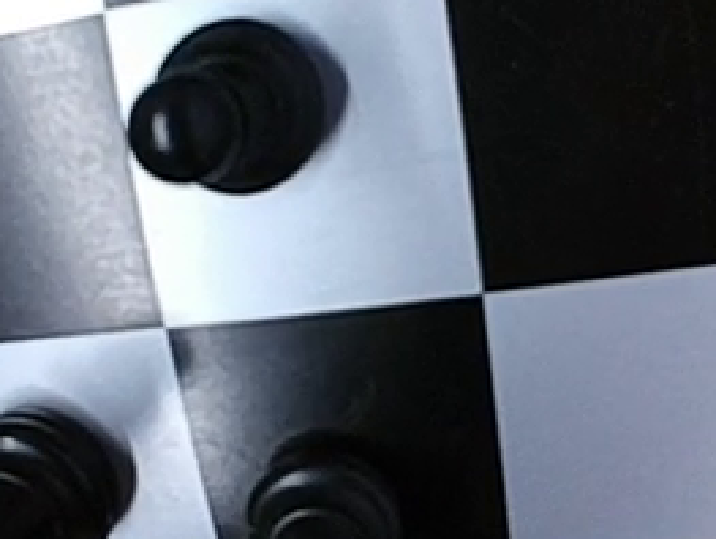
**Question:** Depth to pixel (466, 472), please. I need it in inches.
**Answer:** 3.6 in

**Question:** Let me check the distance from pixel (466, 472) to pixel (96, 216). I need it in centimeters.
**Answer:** 4.5 cm

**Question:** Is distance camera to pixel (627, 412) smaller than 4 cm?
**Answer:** No

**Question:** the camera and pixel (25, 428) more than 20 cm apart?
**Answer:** No

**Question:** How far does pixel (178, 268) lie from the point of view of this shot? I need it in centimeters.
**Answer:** 8.9 cm

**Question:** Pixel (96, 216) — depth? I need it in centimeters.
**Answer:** 8.8 cm

